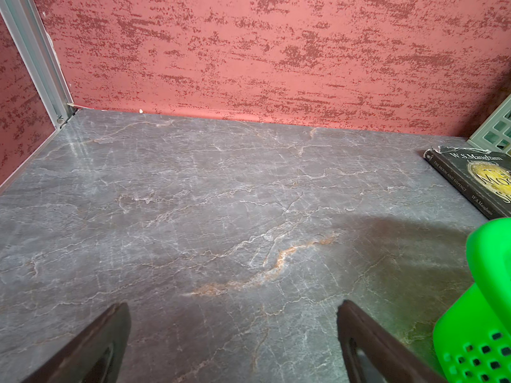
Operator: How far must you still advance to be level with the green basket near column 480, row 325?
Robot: about 0.024 metres
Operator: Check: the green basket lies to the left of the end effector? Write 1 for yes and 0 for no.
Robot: 0
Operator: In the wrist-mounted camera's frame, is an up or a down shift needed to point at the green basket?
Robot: down
